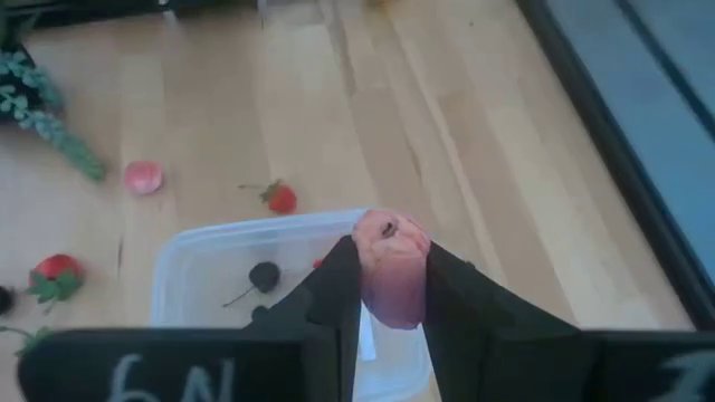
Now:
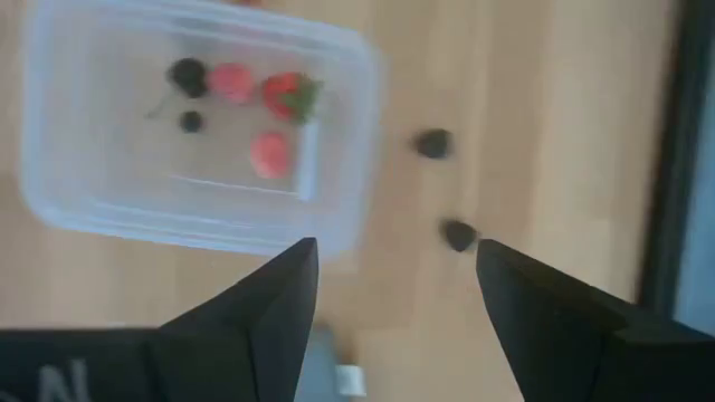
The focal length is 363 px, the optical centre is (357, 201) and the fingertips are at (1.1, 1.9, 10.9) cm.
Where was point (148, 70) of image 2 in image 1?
[229, 279]
